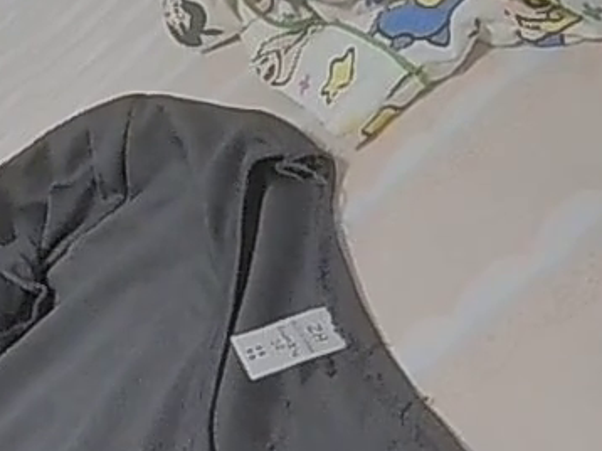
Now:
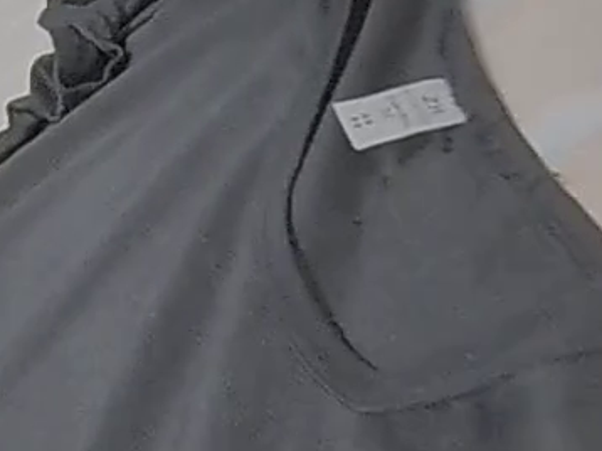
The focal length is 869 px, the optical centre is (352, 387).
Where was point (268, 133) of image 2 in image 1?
[187, 363]
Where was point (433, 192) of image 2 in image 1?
[327, 415]
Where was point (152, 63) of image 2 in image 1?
[75, 300]
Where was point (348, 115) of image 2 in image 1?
[245, 347]
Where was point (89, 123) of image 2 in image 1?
[26, 361]
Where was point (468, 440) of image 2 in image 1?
out of view
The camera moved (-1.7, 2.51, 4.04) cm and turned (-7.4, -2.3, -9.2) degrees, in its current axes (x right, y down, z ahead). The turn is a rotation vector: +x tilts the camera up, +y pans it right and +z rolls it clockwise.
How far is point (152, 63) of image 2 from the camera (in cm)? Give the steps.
Match in image 1: (75, 300)
Lens distortion: too large to triangulate
Depth by eye ≈ 33.4 cm
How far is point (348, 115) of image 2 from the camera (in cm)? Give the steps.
Match in image 1: (245, 347)
Lens distortion: too large to triangulate
Depth by eye ≈ 23.7 cm
